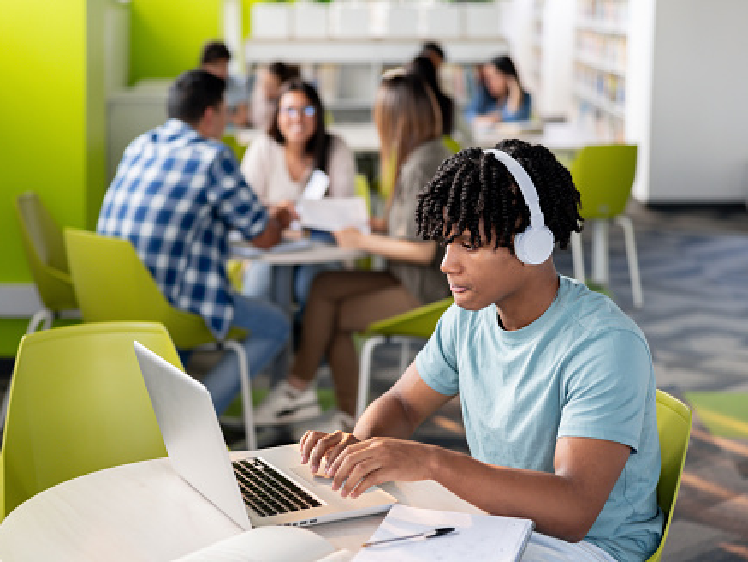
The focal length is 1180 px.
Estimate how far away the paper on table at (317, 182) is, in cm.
476.2
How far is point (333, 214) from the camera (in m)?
4.33
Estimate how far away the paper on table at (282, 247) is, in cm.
427.7
